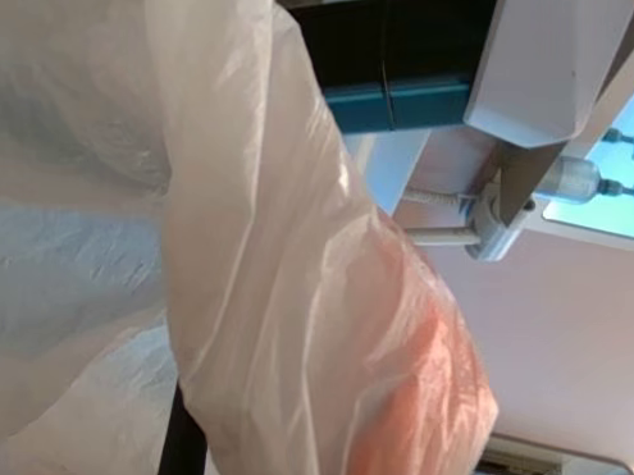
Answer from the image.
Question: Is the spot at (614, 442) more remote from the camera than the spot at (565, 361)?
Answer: yep

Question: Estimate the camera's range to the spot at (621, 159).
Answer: 1.38 m

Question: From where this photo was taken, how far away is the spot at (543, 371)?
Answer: 1.91 m

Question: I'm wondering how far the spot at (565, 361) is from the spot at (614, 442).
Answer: 0.43 m

